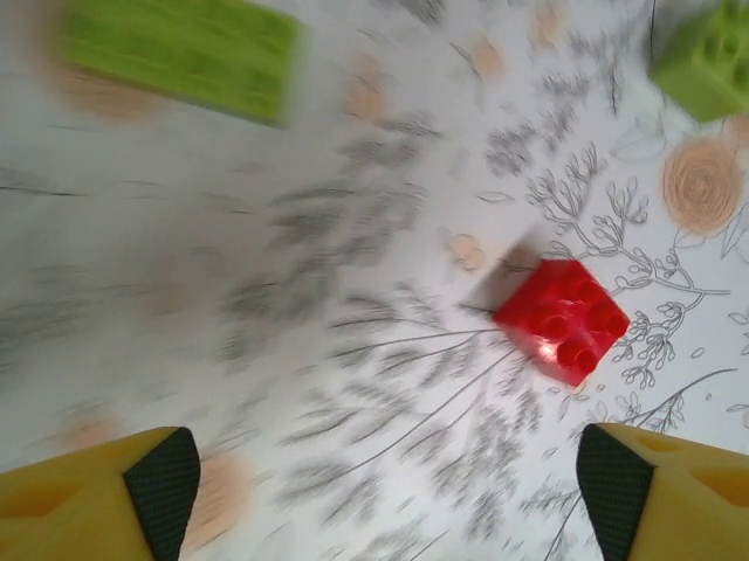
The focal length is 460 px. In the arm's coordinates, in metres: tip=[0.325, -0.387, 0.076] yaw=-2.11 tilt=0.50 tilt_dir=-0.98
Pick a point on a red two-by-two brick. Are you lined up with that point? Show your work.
Red two-by-two brick: pixel (559, 318)
Spot straight below the gripper: (344, 383)
Error right in the picture: about 0.068 m
Error up in the picture: about 0.022 m
Picture right, in the arm's axes = (cos(yaw), sin(yaw)) = (cos(-2.11), sin(-2.11)) = (-0.513, -0.858)
Picture up, in the arm's axes = (-sin(yaw), cos(yaw)) = (0.858, -0.513)
Move = error right * picture right + error up * picture up = 0.068 * (-0.513, -0.858) + 0.022 * (0.858, -0.513) = (-0.016, -0.070) m
New position = tip + move = (0.325, -0.387) + (-0.016, -0.070) = (0.309, -0.457) m
Length of the move = sqrt((-0.016)^2 + (-0.070)^2) = 0.072 m
Lined up (within 0.02 m)? 0.072 >= 0.02, so no
